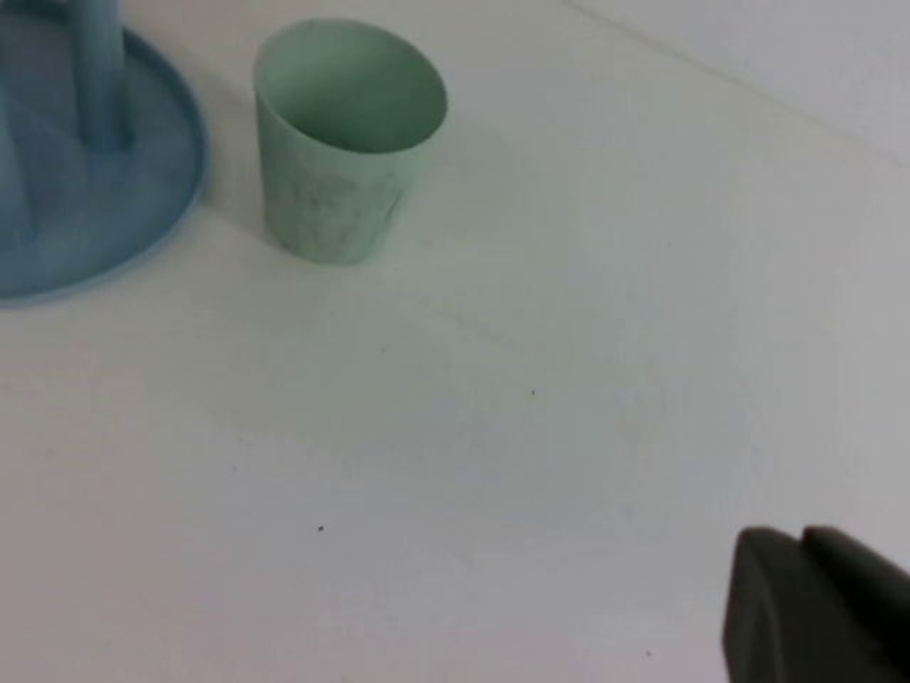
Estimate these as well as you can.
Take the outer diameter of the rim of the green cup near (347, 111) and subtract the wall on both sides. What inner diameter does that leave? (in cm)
7

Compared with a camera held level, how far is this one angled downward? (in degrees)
53

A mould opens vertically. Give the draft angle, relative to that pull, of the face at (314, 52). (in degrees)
12

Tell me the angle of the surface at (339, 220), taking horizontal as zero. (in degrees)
80

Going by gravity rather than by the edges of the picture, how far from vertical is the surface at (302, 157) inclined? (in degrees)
6

